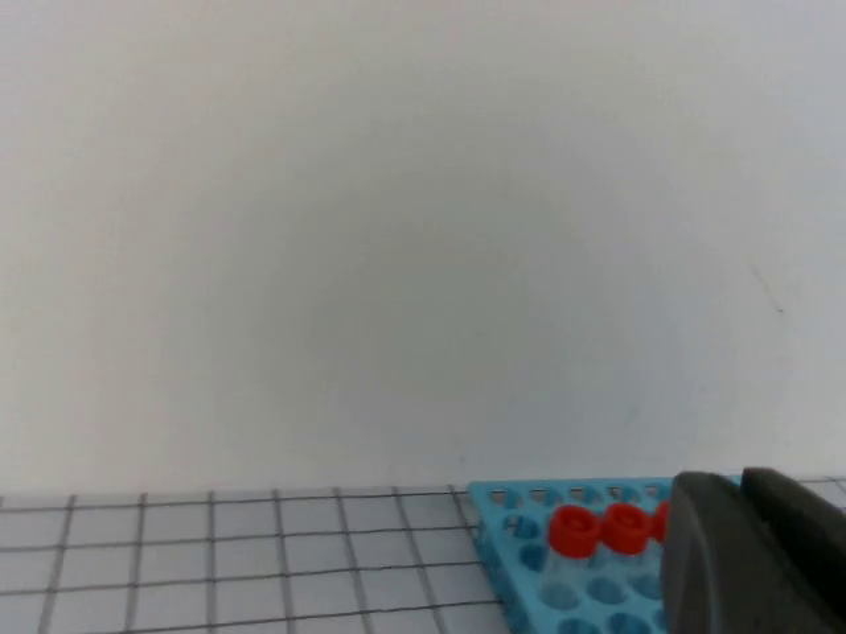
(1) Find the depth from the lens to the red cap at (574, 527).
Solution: 553 millimetres
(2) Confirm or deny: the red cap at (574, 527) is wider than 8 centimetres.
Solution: no
